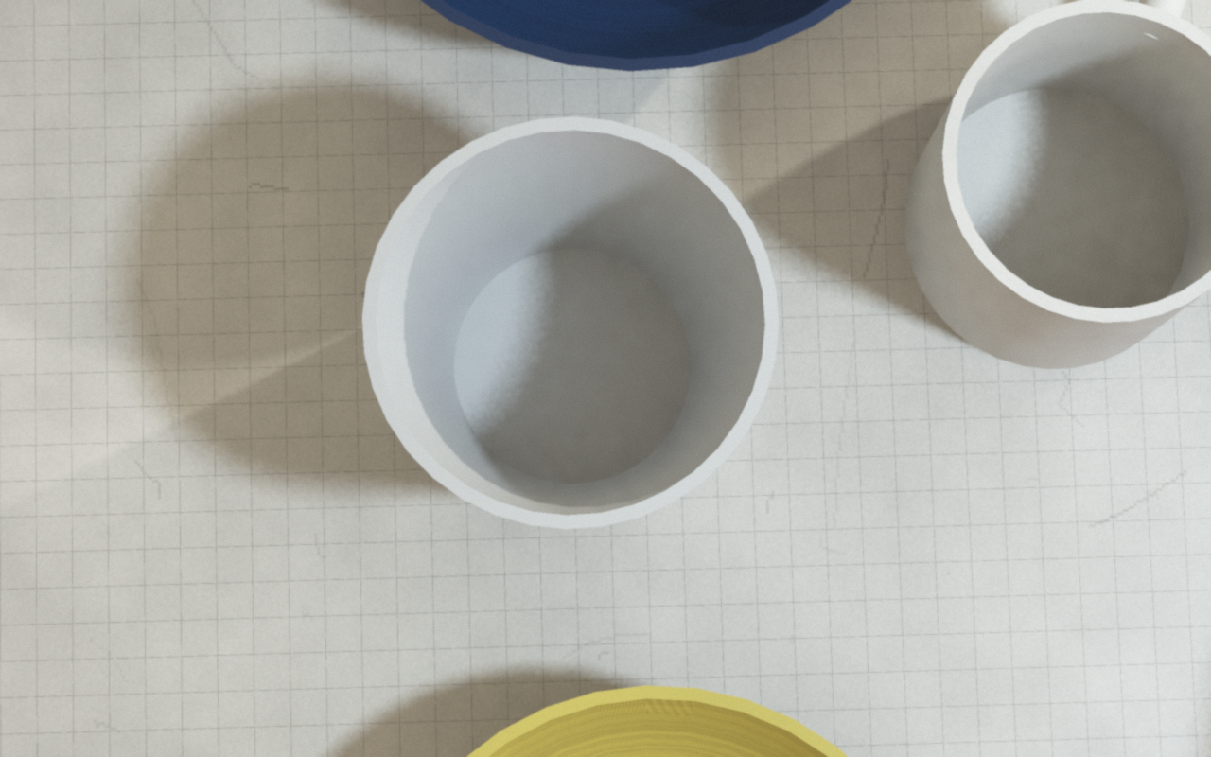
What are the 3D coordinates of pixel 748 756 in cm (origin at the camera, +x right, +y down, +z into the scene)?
(3.3, 8.8, 68.0)

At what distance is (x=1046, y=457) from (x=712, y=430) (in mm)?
101

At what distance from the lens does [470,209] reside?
26.29 inches

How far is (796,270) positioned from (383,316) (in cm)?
12.2

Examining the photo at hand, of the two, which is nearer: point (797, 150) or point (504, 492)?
point (504, 492)

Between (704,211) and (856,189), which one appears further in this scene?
(856,189)

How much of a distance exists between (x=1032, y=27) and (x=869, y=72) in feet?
0.28

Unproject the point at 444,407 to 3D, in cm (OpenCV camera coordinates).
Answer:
(-3.8, 0.7, 68.8)

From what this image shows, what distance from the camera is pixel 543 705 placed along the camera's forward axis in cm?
70.4

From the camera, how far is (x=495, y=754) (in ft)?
2.18

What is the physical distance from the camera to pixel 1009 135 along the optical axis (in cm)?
71.9

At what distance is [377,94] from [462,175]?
8.3 cm

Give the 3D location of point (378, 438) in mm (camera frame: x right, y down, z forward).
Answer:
(-55, 15, 712)

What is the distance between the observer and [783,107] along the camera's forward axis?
723 millimetres

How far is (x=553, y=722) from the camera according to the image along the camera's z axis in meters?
0.67

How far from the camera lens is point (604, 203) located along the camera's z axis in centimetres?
68.3

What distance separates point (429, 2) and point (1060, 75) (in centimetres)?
15.4

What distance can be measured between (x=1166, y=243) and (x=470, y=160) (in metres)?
0.18

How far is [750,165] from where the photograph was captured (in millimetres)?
721

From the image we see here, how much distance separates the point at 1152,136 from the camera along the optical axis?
719mm
